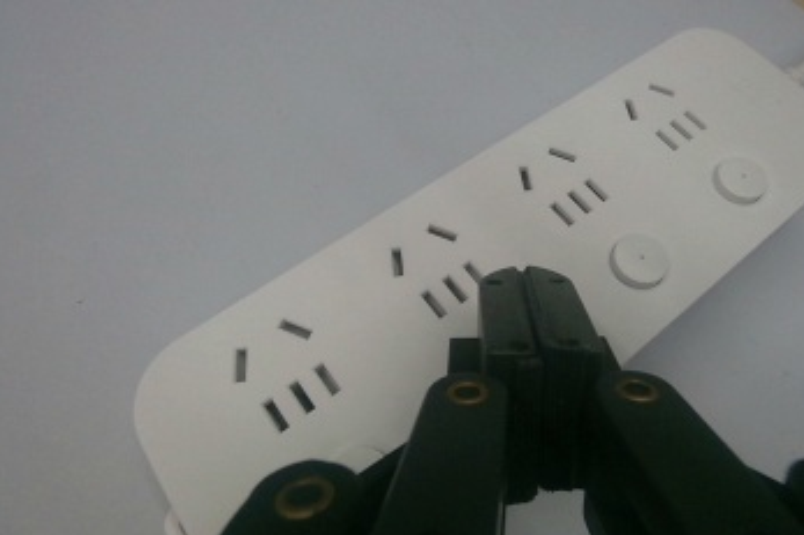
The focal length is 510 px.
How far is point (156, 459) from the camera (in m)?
0.101
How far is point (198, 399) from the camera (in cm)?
10.6
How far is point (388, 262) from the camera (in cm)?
12.2
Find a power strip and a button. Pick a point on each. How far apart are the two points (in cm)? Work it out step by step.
Power strip: pixel (360, 313), depth ≈ 11.6 cm
Button: pixel (638, 262), depth ≈ 12.5 cm
Difference in the image plane ≈ 6.8 cm
Depth difference = 12.5 - 11.6 = 0.9 cm
Straight-line distance = sqrt(difference in the image plane^2 + depth difference^2) = sqrt(6.8^2 + 0.9^2) = 6.9 cm
